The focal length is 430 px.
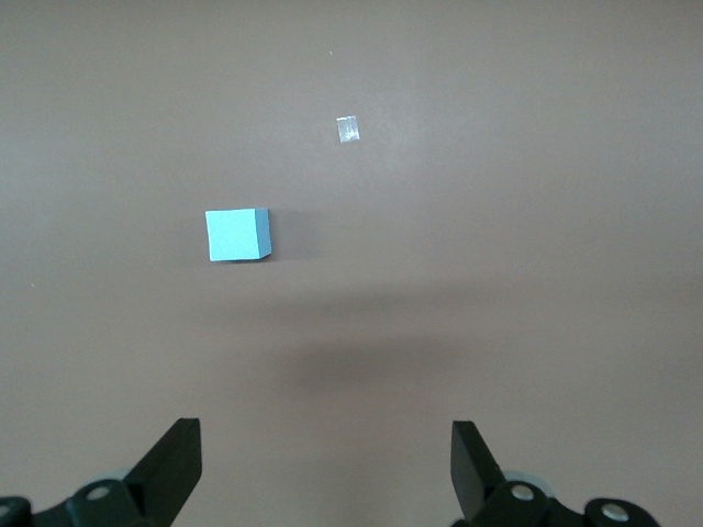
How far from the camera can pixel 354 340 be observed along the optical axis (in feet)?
1.90

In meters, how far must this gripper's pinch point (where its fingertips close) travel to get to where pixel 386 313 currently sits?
0.41

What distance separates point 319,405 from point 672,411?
0.49m

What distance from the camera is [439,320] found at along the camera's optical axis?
22.42 inches

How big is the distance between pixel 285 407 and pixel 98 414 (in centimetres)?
27.3

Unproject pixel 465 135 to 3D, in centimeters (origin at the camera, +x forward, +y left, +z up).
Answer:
(53.0, -13.8, 16.6)

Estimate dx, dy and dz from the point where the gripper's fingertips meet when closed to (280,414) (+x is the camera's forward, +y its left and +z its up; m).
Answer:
(0.435, 0.094, -0.144)

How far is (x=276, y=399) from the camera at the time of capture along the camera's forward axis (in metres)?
0.60

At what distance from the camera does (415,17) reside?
0.51 m

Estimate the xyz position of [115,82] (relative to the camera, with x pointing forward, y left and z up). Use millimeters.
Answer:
(533, 302, 234)

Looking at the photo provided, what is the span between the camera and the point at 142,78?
53.1cm

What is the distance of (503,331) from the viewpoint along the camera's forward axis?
1.867 feet

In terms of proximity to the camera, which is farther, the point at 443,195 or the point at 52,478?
the point at 52,478

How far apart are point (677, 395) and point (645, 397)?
0.04 metres

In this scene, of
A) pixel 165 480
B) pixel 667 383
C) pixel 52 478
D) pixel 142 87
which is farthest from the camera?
pixel 52 478

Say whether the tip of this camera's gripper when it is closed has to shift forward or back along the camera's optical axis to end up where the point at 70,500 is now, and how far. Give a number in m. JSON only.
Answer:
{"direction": "back", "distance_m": 0.062}

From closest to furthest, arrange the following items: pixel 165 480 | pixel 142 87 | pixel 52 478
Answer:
pixel 165 480, pixel 142 87, pixel 52 478

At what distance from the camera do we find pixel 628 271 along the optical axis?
0.55 m

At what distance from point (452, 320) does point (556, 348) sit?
0.15 meters

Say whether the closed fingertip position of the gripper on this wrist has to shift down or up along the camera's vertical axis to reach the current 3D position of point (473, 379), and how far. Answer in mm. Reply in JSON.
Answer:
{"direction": "down", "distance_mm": 90}

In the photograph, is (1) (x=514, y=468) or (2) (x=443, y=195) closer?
(2) (x=443, y=195)

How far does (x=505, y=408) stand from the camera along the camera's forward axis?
0.59 m

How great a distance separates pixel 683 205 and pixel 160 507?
25.42 inches

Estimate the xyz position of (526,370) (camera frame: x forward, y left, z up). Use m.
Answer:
(0.577, -0.234, -0.139)

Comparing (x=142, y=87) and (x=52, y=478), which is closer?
(x=142, y=87)

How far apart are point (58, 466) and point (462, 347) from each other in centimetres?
61.5

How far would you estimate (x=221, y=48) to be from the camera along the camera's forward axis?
52.3 cm
